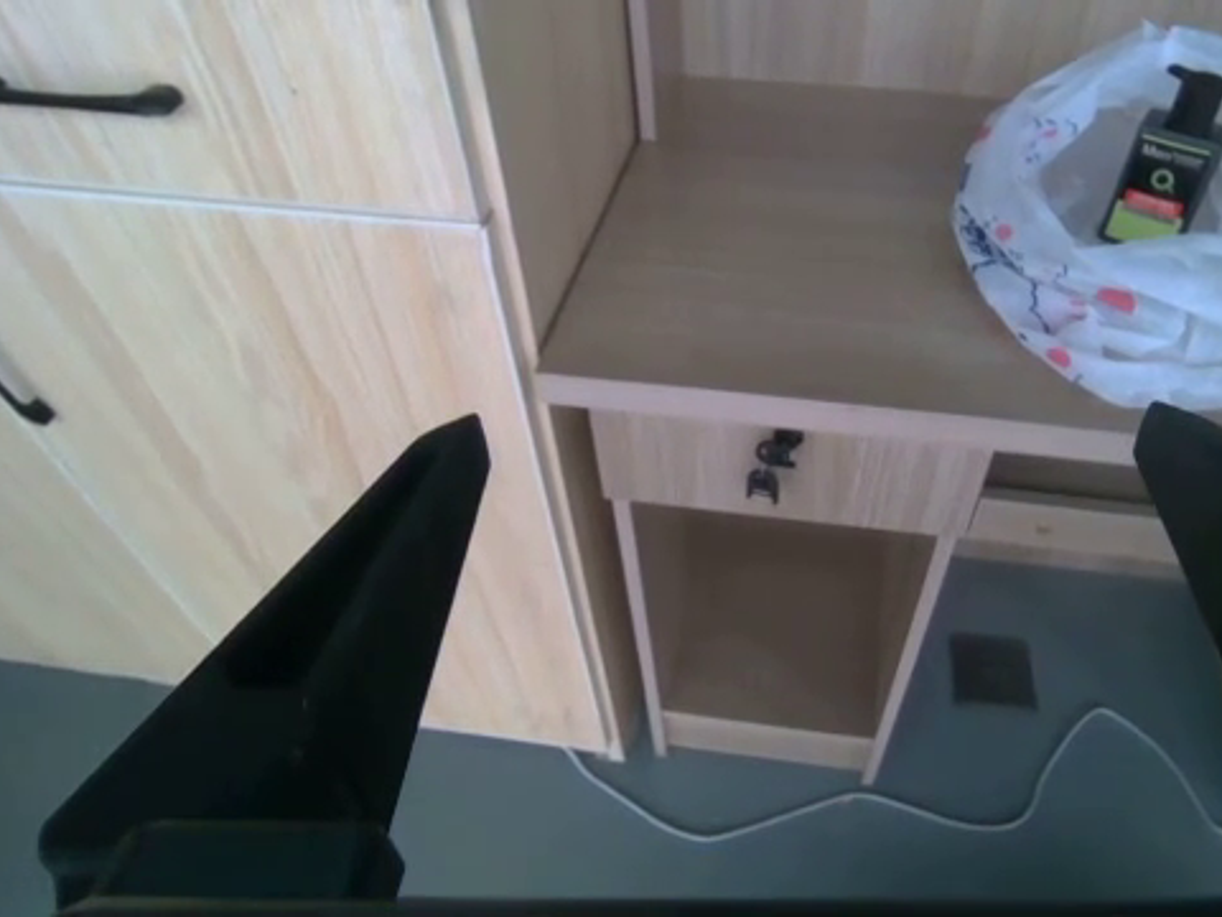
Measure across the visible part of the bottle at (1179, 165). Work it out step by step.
True span ≈ 5.5 cm
Opposite edges: (1134, 146), (1209, 178)
Span in the image = sqrt((1209 - 1134)^2 + (178 - 146)^2) = 82 px
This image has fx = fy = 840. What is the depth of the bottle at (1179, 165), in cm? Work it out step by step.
Depth = focal length * true span / span in the image = 840 * 5.5 / 82 = 56.3 cm
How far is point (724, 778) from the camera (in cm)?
101.1
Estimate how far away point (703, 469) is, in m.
0.594
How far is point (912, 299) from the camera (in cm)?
58.9
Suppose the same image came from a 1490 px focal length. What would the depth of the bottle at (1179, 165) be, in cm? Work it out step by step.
Depth = focal length * true span / span in the image = 1490 * 5.5 / 82 = 99.9 cm
